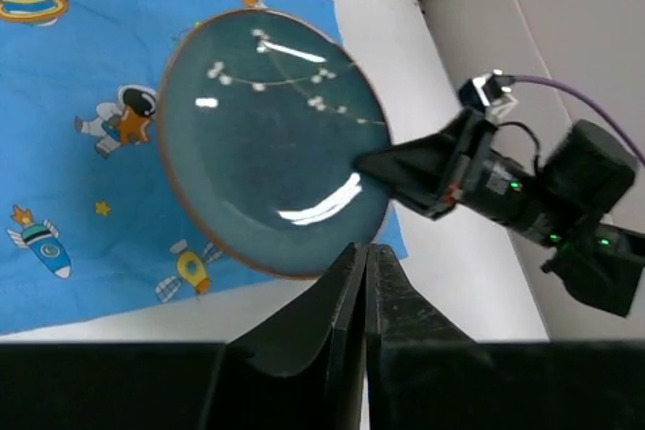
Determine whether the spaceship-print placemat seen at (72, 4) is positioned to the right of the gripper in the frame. No.
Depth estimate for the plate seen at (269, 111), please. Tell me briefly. Depth: 42.3 cm.
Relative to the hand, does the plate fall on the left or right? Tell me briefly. Left for the plate.
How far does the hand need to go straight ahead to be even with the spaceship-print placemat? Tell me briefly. The spaceship-print placemat: 30.7 cm.
